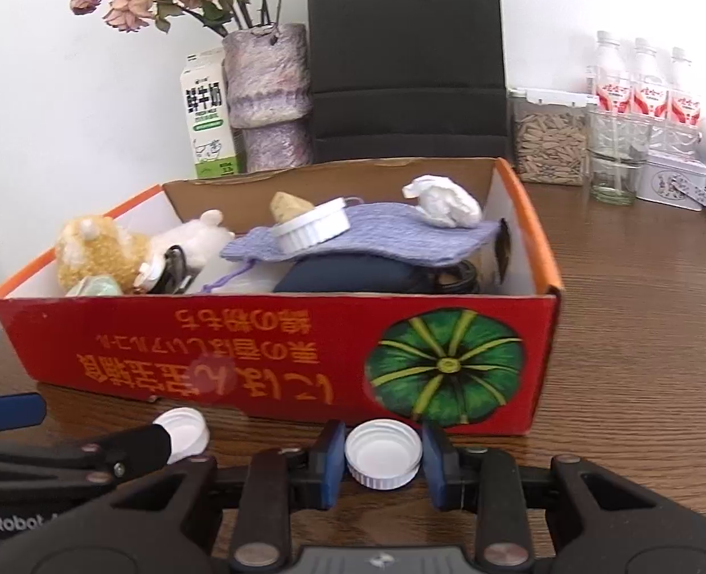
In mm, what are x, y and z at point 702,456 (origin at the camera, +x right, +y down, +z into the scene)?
(158, 73, 131)

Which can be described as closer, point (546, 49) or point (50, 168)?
point (546, 49)

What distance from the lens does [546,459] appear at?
0.500ft

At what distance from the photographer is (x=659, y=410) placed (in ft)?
0.532

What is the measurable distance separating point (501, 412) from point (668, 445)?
0.284 feet

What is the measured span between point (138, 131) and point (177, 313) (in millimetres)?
781

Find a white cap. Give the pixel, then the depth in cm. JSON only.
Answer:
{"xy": [382, 454], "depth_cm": 11.9}

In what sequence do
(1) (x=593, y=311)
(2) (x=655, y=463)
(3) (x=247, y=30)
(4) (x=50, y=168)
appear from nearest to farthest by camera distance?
(2) (x=655, y=463) → (1) (x=593, y=311) → (3) (x=247, y=30) → (4) (x=50, y=168)

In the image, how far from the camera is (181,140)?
0.747 metres

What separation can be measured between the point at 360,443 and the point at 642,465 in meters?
0.126

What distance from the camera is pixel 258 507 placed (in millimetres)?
66

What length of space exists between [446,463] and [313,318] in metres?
0.075

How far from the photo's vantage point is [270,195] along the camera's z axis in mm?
382

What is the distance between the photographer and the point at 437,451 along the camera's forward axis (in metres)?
0.102

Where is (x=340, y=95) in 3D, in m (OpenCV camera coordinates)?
(-0.020, -0.258, 0.529)

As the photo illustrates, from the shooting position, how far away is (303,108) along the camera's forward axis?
569mm

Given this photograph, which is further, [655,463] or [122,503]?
[655,463]

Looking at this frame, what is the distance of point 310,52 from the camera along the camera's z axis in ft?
1.685
